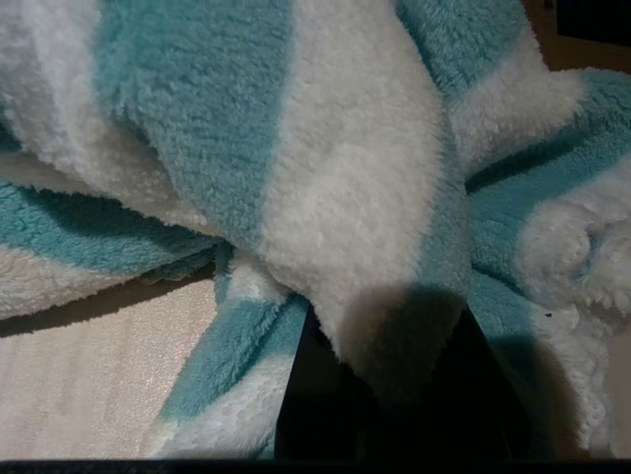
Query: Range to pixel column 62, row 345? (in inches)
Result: Approximately 5.5 inches
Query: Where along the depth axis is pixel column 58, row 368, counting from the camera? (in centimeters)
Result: Approximately 13.7 centimeters
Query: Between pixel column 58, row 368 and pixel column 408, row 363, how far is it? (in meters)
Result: Approximately 0.116 meters
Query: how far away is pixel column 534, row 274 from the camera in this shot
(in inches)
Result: Approximately 4.2 inches
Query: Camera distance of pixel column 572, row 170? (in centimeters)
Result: Approximately 11.4 centimeters
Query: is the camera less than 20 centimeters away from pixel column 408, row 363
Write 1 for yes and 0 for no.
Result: 1
